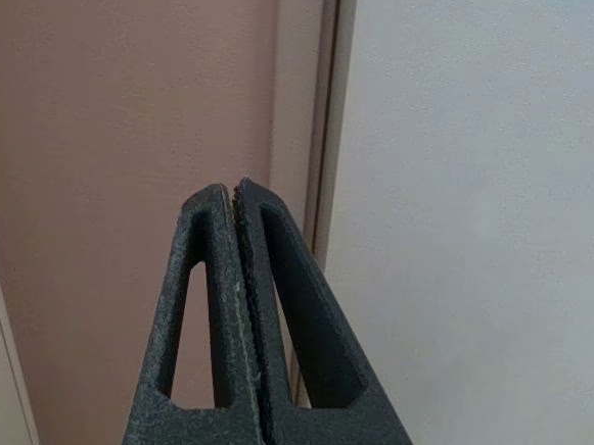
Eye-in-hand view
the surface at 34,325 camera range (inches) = 25.8
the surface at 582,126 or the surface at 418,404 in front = surface at 582,126
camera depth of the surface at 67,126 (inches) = 21.5
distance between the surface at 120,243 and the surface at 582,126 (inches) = 16.1
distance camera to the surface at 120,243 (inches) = 24.4
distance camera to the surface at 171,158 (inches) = 22.8
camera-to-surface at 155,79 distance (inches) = 21.2
